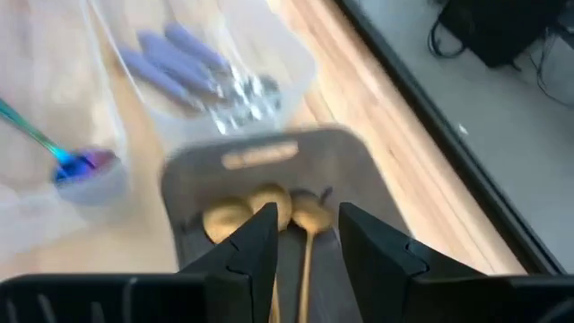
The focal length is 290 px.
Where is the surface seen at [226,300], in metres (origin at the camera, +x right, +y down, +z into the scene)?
(-0.009, 0.019, 0.041)

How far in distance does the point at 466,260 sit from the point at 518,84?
2.219m

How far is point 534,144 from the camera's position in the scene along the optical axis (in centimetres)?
166.4

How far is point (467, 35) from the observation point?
6.025ft

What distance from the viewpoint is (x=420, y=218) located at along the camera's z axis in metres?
0.291

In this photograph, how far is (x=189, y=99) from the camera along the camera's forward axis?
0.951 feet

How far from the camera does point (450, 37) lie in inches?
79.11

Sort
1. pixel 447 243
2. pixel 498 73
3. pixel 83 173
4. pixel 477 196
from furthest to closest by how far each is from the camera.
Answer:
pixel 498 73 → pixel 477 196 → pixel 447 243 → pixel 83 173

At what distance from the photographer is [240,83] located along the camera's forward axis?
1.024ft

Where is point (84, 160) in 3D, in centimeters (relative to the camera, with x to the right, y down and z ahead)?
(-15.5, -0.2, 22.1)

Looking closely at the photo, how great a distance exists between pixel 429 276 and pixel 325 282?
0.190 meters

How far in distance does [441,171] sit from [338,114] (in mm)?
134

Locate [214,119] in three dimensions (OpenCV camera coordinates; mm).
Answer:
(-71, -43, 288)

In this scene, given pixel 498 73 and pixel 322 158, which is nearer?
pixel 322 158

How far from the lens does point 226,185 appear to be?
0.216 meters

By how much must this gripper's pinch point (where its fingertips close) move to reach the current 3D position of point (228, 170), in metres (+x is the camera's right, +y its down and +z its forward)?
(-0.052, -0.013, 0.097)

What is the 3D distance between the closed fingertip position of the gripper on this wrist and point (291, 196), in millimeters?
143

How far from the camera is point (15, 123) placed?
0.796 feet

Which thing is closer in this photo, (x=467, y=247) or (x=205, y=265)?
(x=205, y=265)

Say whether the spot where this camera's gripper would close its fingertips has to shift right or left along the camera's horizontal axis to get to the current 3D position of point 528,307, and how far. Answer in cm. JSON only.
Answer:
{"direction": "right", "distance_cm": 2.0}

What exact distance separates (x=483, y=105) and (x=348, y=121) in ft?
5.939

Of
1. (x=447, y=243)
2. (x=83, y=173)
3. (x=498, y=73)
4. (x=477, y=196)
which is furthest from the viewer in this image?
(x=498, y=73)

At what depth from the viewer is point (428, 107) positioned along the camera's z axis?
0.353 meters

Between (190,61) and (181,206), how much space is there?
0.561 feet

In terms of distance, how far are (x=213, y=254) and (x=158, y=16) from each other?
0.368 metres

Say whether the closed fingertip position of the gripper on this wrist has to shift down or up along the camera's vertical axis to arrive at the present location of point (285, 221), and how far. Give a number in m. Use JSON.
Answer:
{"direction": "down", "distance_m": 0.029}

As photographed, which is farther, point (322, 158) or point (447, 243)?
point (447, 243)
